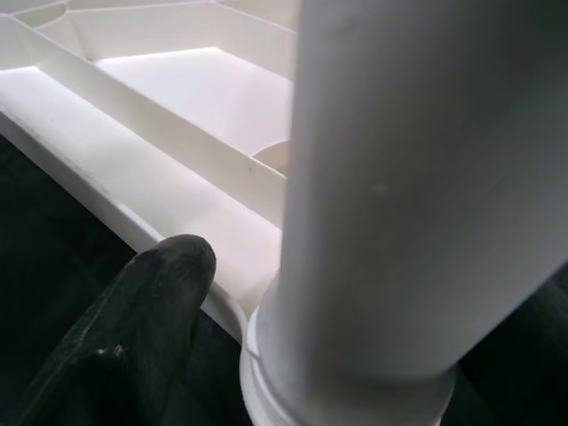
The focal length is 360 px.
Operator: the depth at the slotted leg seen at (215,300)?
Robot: I can't answer that: there isn't a slotted leg in the photo.
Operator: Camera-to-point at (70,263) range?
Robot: 140 millimetres
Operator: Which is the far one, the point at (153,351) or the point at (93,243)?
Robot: the point at (93,243)
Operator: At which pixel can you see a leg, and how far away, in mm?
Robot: (408,196), 54 millimetres
